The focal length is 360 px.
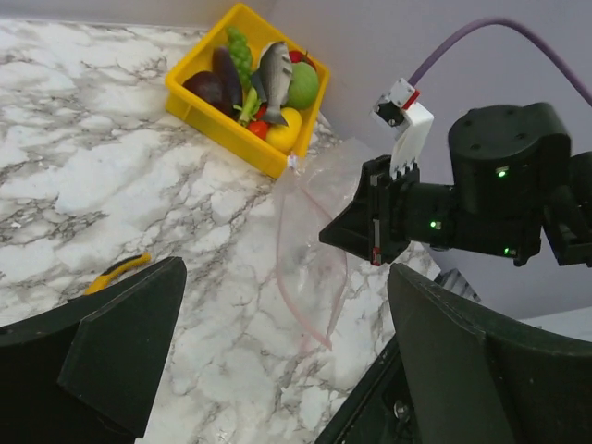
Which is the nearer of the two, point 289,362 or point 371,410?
point 289,362

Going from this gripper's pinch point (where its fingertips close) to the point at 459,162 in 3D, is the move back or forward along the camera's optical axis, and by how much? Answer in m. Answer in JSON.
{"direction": "forward", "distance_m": 0.096}

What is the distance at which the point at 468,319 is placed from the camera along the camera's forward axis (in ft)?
0.282

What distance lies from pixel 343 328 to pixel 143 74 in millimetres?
526

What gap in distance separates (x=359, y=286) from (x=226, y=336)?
0.882 ft

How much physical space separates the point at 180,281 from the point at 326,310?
445 millimetres

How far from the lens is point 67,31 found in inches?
21.63

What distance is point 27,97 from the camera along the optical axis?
18.10 inches

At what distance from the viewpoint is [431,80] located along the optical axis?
714mm

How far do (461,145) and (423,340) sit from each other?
0.595 feet

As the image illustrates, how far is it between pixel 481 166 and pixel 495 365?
0.651 ft

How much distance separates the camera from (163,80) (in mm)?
612

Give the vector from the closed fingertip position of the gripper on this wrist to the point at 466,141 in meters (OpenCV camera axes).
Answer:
(0.121, -0.077, 0.095)

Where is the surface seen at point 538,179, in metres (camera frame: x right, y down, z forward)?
(0.165, -0.032, 0.246)

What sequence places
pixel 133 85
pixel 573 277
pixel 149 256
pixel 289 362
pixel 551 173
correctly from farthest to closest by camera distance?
pixel 573 277 > pixel 133 85 > pixel 289 362 > pixel 149 256 > pixel 551 173

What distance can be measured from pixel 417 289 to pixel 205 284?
15.63 inches

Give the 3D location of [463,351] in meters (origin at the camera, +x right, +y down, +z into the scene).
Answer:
(0.036, 0.027, 0.079)

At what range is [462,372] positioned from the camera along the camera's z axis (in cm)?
7.9

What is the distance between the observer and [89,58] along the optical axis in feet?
1.794

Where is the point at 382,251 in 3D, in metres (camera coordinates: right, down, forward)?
(0.080, 0.024, 0.345)

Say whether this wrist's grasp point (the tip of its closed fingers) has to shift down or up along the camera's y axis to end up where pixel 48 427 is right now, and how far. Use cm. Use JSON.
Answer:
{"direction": "down", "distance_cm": 2.2}

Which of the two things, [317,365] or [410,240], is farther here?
[317,365]

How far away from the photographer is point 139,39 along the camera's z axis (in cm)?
63.0

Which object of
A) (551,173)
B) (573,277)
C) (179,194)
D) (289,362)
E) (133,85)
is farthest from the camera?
(573,277)

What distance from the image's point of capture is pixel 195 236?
1.634 ft

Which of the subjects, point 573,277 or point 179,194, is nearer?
point 179,194

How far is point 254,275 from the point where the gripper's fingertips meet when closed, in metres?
0.380
